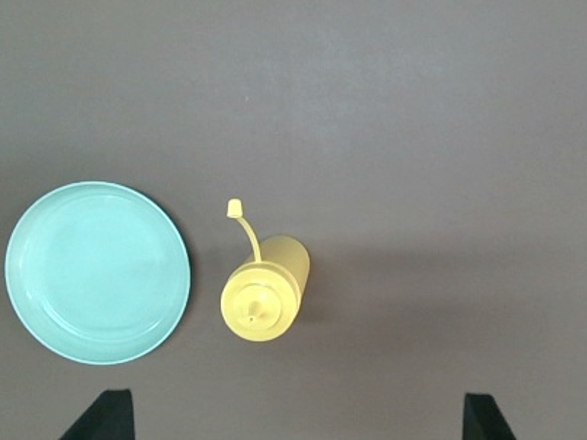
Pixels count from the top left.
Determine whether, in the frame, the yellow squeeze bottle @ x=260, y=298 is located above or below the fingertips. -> above
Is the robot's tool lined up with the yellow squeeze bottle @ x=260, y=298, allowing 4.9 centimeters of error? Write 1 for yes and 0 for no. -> 0
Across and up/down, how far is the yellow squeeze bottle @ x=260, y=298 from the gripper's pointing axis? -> 49 millimeters left, then 46 millimeters down
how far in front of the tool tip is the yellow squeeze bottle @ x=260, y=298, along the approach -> 269 millimeters
